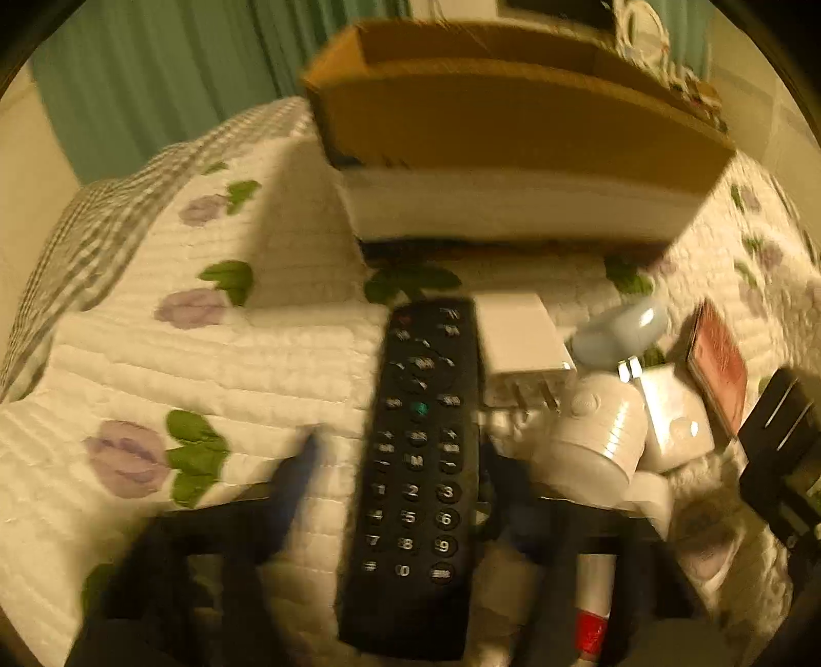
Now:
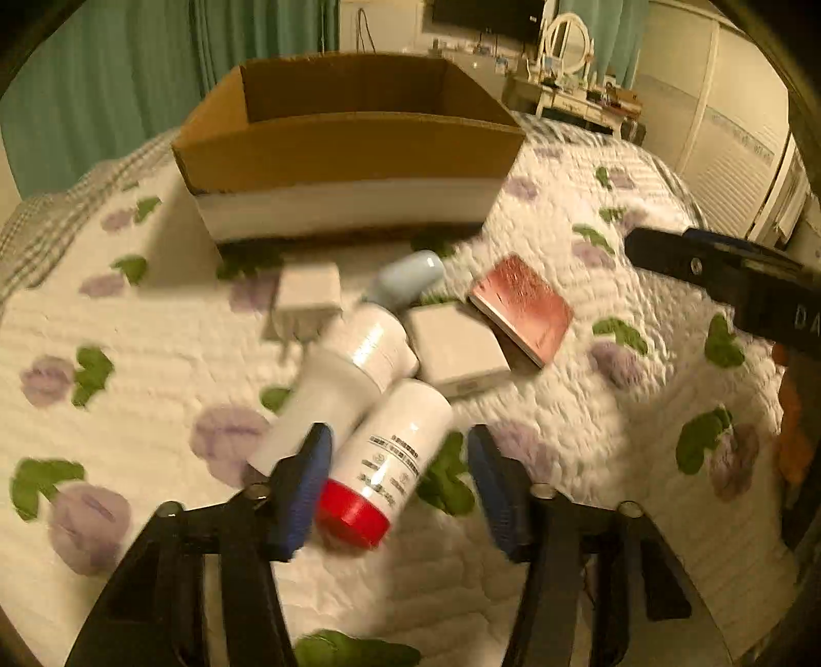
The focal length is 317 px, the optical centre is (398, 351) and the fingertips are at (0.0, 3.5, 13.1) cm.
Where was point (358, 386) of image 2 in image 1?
[613, 491]
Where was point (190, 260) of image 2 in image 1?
[318, 269]
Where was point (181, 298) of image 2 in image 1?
[315, 330]
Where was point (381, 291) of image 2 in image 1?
[615, 351]
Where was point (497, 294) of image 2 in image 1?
[709, 359]
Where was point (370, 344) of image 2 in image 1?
[623, 432]
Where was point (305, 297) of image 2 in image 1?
[527, 354]
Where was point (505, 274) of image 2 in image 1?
[710, 329]
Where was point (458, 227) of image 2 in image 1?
[647, 247]
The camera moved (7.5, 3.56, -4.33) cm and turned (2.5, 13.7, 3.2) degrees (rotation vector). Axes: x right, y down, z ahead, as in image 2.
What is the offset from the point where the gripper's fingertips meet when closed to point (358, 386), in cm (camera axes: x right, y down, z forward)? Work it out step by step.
In image 1: (613, 491)
Lens distortion: too large to triangulate
Estimated depth ≈ 13.9 cm
Right of the camera = (x - centre x) · depth / focal length = (358 - 398) · 13.9 / 317 = -1.8 cm
Down from the camera = (y - centre y) · depth / focal length = (386 - 351) · 13.9 / 317 = 1.5 cm
Offset = (right, down, depth) - fingertips = (-1.8, 1.5, 13.9) - (0.0, 3.5, 13.1) = (-1.8, -2.0, 0.8) cm
Between the fingers? maybe
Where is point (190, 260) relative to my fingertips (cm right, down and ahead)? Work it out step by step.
In image 1: (318, 269)
Lens distortion: too large to triangulate
Estimated depth ≈ 20.0 cm
Right of the camera ≈ -16.1 cm
Down from the camera ≈ -7.1 cm
Offset = (right, down, depth) - fingertips = (-16.1, -7.1, 20.0) - (0.0, 3.5, 13.1) = (-16.1, -10.6, 6.9) cm
Between the fingers? no
